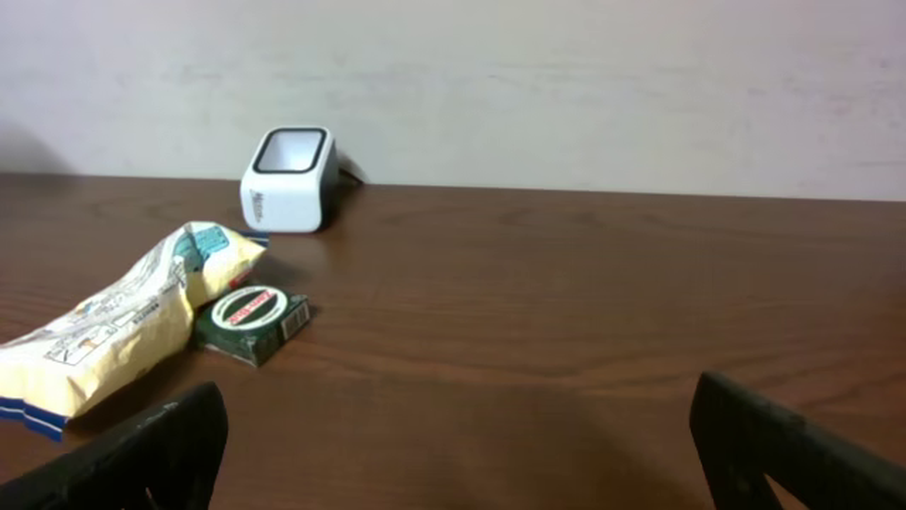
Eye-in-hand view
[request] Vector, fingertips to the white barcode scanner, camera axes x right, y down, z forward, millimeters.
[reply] (-166, -114, 388)
